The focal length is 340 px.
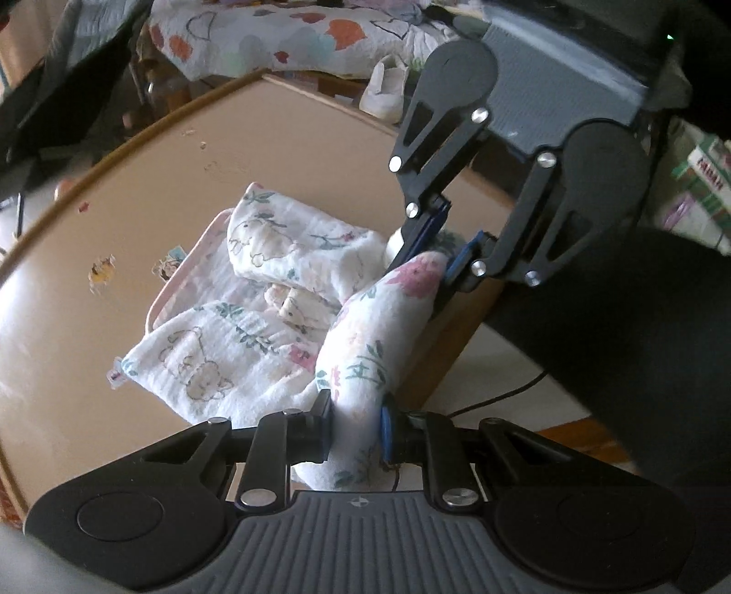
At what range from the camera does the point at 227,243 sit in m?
0.231

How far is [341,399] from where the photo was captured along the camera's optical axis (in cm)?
13.3

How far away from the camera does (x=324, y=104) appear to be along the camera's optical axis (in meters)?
0.352

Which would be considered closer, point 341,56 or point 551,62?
point 551,62

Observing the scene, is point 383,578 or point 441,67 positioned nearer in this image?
point 383,578

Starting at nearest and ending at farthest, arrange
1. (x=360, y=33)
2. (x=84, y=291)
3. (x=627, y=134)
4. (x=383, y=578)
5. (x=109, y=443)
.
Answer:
(x=383, y=578), (x=627, y=134), (x=109, y=443), (x=84, y=291), (x=360, y=33)

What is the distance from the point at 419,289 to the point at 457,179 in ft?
0.699

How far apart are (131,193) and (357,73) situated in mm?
697

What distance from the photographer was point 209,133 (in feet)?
1.027

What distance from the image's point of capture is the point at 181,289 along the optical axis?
0.220 meters

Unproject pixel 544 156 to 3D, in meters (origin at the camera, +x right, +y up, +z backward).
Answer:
(0.080, 0.071, -0.122)

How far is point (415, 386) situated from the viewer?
0.219m

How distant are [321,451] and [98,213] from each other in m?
0.326

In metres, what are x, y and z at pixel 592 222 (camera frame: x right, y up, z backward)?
(0.096, 0.040, -0.116)

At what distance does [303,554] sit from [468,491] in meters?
0.036

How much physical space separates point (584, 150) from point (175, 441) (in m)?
0.180

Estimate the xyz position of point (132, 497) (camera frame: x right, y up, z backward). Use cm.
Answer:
(-4.6, -3.6, -5.1)

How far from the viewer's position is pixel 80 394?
187mm

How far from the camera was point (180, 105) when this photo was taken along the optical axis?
937 millimetres

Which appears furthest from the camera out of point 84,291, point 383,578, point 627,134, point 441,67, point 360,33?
point 360,33

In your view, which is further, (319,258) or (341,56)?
(341,56)

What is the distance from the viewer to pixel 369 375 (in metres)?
0.134

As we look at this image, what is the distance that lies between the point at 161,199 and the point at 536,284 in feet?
1.016
